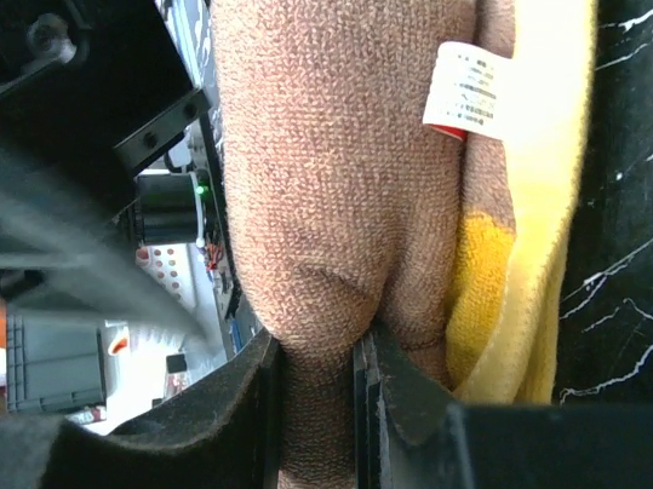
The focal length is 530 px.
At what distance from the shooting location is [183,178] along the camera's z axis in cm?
46.0

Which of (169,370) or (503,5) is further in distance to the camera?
(169,370)

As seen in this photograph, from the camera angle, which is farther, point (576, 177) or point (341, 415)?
point (341, 415)

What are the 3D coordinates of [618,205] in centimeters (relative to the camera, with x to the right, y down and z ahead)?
(5.6, -0.8, 9.8)

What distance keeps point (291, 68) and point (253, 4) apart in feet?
0.047

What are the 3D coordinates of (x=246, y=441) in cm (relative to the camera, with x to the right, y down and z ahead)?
(-0.9, 2.3, 6.1)

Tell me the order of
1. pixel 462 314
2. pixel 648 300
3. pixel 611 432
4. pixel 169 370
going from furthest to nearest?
1. pixel 169 370
2. pixel 462 314
3. pixel 648 300
4. pixel 611 432

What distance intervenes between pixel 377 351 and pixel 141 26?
13.8 centimetres

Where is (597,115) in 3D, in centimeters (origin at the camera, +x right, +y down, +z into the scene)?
(5.3, -2.5, 10.1)

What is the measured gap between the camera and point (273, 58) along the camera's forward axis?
104 mm

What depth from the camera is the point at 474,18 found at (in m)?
0.108

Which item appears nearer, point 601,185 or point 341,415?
point 601,185

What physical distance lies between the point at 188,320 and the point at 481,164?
76 millimetres

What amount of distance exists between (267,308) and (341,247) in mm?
22

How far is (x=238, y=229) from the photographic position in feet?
0.388

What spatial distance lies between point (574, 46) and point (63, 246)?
4.54 inches

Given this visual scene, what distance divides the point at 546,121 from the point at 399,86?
0.029 metres

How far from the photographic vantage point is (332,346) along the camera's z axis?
0.116 m

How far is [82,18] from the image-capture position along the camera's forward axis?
0.161 meters

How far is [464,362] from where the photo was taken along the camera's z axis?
4.75 inches

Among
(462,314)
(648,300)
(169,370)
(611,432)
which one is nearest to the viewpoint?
(611,432)

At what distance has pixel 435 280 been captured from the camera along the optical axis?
4.68 inches

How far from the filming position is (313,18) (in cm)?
10.0
